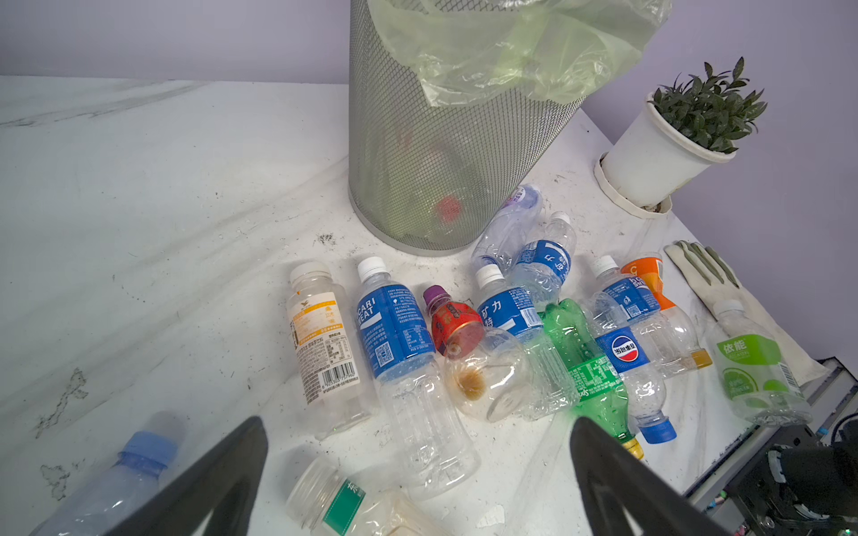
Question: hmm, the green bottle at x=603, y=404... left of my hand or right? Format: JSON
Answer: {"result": "right"}

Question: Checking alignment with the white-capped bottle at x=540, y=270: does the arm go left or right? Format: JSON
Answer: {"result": "right"}

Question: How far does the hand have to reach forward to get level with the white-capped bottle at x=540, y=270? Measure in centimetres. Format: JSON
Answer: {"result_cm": 25.7}

